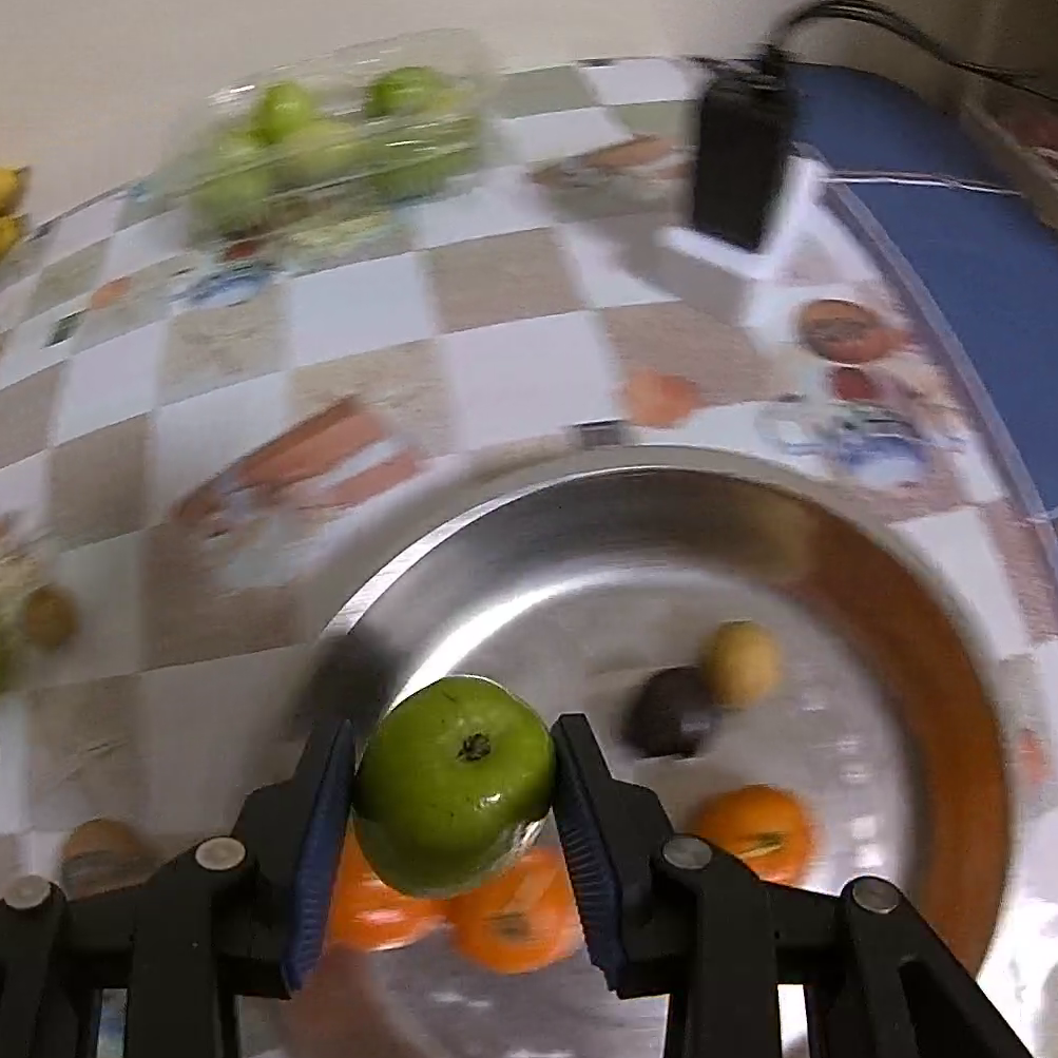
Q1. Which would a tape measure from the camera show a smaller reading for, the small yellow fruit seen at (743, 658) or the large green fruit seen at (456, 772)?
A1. The large green fruit.

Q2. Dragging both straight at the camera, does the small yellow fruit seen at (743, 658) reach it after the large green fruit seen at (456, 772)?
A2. Yes.

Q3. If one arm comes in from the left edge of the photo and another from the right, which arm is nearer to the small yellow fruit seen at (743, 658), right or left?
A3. Right.

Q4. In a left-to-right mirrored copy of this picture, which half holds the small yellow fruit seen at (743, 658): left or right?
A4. Left.

